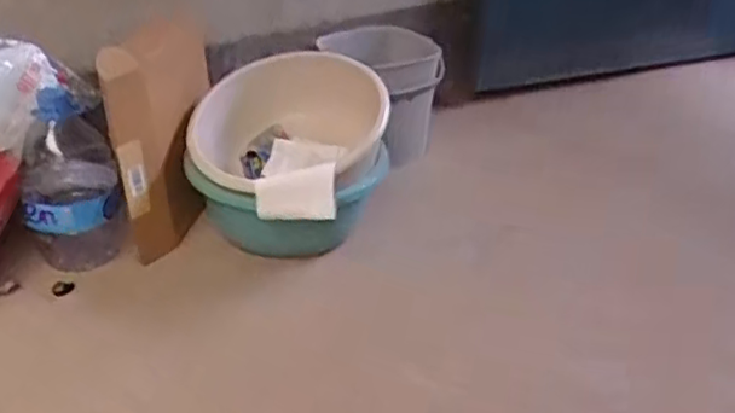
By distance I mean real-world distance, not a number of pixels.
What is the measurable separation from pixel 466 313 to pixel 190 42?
78.6cm

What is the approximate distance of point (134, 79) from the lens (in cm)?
116.8

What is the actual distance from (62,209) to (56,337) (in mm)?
208

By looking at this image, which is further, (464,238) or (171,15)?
(464,238)

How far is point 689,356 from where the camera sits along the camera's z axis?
1584 millimetres

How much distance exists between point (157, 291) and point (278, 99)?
38.5 cm

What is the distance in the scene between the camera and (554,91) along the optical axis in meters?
1.87

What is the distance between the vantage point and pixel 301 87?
4.209ft

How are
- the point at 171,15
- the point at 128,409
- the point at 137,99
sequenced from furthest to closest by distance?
the point at 171,15 > the point at 137,99 > the point at 128,409

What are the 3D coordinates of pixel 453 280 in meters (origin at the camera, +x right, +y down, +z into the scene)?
(0.172, 0.148, 1.540)

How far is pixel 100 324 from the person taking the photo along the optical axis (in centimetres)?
122.1

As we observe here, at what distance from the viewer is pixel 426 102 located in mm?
1584

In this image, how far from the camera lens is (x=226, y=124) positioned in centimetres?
144.0

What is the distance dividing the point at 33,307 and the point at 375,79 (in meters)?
0.65

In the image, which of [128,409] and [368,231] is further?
[368,231]

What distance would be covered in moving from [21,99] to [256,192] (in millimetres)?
404

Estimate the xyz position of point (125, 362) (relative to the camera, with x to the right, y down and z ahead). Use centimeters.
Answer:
(-35.5, 22.9, 113.0)

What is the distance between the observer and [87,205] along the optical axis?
125.5 centimetres

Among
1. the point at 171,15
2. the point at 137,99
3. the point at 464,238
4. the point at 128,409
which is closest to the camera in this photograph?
the point at 128,409

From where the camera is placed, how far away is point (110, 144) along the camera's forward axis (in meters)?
1.26

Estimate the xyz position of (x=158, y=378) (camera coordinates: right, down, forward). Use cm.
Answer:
(-29.2, 24.1, 108.1)

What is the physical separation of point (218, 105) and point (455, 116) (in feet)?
2.17

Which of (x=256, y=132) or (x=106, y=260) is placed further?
(x=256, y=132)
